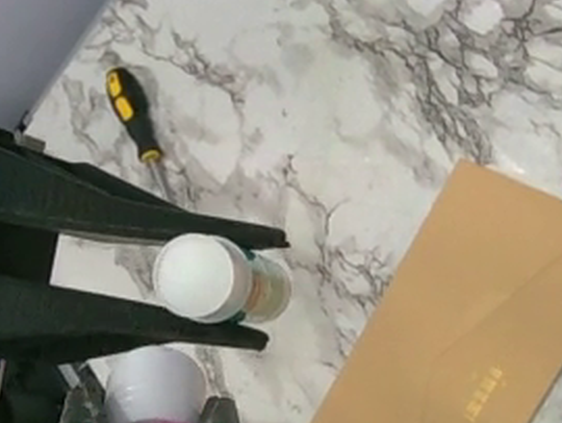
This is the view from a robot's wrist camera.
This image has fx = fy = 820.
camera to the envelope near (511,267) distance pls
About 447 mm.
For my lab report, what is the width of the white cap near (200,274)?
21 mm or so.
Which is closer: the yellow-black screwdriver near (125,92), the white cap near (200,274)?
The white cap, it seems.
